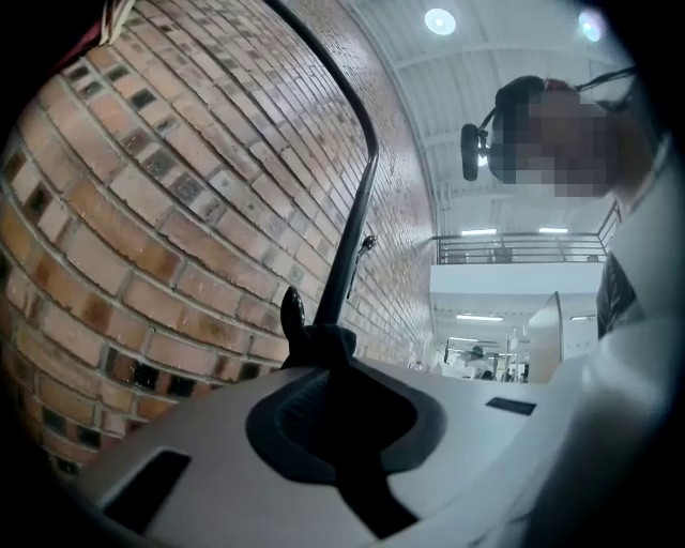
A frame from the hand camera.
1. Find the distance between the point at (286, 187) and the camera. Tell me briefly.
It's 37.1 cm away.
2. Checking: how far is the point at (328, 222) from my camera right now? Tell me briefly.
Estimated at 50.7 cm.
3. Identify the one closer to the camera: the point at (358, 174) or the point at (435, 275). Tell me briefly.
The point at (358, 174), it seems.
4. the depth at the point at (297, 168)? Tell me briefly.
That's 39.4 cm.
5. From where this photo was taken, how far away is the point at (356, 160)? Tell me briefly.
The depth is 66.7 cm.
